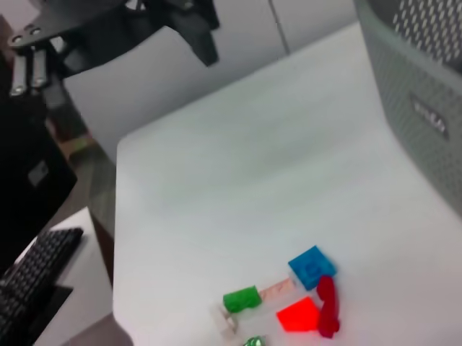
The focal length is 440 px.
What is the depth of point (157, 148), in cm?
68.9
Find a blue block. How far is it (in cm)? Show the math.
Position in the image: (312, 264)
Endpoints: (298, 277), (326, 258)
Size in pixels = sqrt((326 - 298)^2 + (277 - 258)^2) = 34 px
Physical size: about 3.0 cm
Depth = focal length * physical size / size in pixels = 440 * 3.0 / 34 = 38.8 cm
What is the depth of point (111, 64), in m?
0.76
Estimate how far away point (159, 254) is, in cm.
49.7
